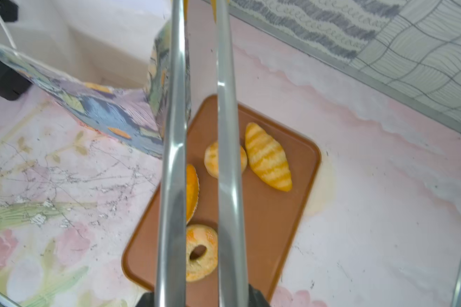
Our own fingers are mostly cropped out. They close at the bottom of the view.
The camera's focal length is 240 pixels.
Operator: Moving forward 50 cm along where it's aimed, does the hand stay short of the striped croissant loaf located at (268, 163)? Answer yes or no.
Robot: no
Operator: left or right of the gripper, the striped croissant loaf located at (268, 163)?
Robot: right
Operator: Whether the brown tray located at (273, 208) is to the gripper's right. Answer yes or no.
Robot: yes
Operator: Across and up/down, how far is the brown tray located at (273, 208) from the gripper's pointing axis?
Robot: right: 14.2 cm; down: 18.2 cm
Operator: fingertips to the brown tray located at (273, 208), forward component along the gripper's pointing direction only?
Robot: 32.1 cm
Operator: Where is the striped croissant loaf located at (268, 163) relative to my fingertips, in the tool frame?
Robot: right: 12.6 cm; down: 9.7 cm; forward: 33.5 cm
